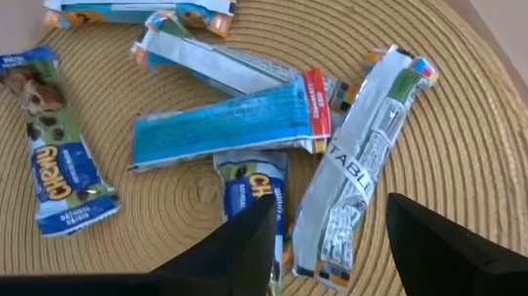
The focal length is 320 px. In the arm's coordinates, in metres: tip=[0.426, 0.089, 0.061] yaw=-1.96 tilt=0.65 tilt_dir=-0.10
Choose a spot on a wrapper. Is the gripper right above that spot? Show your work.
Wrapper: pixel (77, 199)
Spot straight below the gripper: (343, 213)
Offset right in the picture ≈ -0.152 m
Offset up in the picture ≈ 0.008 m
Picture right, in the arm's axes = (cos(yaw), sin(yaw)) = (cos(-1.96), sin(-1.96)) = (-0.379, -0.925)
Picture up, in the arm's axes = (-sin(yaw), cos(yaw)) = (0.925, -0.379)
Move = offset right * picture right + offset up * picture up = -0.152 * (-0.379, -0.925) + 0.008 * (0.925, -0.379) = (0.065, 0.138) m
New position = tip + move = (0.426, 0.089) + (0.065, 0.138) = (0.491, 0.227) m
Distance to move = sqrt(0.065^2 + 0.138^2) = 0.153 m
Lined up (within 0.02 m)? 0.153 >= 0.02, so no
